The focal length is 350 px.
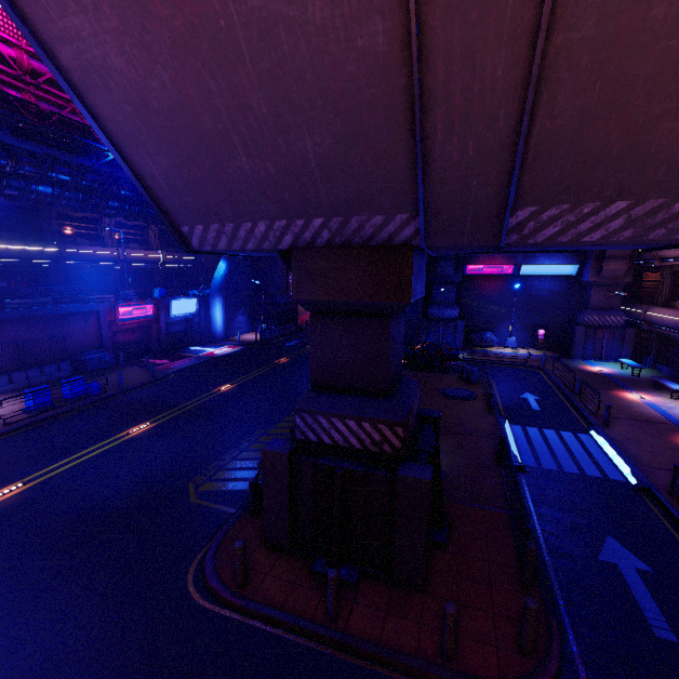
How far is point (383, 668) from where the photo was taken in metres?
6.27

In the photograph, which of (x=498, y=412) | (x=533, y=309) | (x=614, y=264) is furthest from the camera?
(x=533, y=309)

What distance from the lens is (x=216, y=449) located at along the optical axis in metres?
14.1

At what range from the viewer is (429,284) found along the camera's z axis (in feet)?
113

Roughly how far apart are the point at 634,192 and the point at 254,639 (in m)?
10.2

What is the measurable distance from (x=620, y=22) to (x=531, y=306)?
32.8m

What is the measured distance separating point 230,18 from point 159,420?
53.9 ft

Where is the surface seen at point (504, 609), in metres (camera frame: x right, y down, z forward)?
(3.45, 5.64, 7.19)

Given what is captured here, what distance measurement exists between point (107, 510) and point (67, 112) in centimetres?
2895

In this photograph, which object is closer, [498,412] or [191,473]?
[191,473]

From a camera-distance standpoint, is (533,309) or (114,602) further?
(533,309)

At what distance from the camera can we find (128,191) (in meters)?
20.7

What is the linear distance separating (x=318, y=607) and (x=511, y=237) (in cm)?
832

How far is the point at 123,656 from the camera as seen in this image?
6.45m

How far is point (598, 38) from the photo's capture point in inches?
154

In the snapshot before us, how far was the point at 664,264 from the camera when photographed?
24.6 meters

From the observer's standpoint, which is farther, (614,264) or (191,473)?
(614,264)

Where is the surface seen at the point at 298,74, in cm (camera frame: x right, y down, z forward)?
(-57, -377, 493)

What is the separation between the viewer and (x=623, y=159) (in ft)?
15.9

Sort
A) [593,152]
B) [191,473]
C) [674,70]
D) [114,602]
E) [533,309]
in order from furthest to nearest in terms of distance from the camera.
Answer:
[533,309] > [191,473] > [114,602] > [593,152] > [674,70]

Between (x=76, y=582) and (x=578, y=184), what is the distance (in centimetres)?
1287

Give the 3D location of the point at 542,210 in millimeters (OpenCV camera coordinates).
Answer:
(3349, -2138, 5706)

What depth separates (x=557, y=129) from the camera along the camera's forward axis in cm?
472
